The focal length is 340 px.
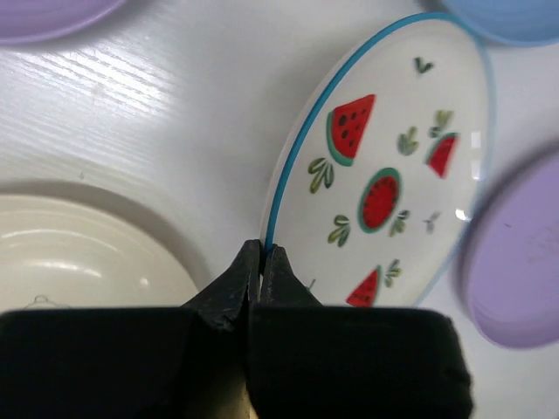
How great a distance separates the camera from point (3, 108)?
0.18 meters

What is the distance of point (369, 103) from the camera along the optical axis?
0.17m

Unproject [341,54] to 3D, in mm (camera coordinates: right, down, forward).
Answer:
(37, -96, 206)

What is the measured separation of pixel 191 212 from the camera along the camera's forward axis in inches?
8.70

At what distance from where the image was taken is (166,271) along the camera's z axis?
23.1cm

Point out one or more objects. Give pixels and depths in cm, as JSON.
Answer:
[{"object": "white watermelon-pattern plate", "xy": [384, 175], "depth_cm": 20.5}]

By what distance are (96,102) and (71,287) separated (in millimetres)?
119

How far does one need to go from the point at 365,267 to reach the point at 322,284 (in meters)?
0.04

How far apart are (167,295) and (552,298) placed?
361 mm

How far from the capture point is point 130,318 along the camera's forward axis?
33 mm

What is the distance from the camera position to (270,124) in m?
0.21

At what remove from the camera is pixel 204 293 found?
8.9cm

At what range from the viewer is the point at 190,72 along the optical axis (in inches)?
7.52

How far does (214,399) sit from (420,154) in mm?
200

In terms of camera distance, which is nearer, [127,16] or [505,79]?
[127,16]

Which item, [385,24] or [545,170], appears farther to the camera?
[545,170]

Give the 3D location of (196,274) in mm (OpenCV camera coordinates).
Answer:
(-57, 43, 239)

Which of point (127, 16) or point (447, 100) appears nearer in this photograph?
point (127, 16)
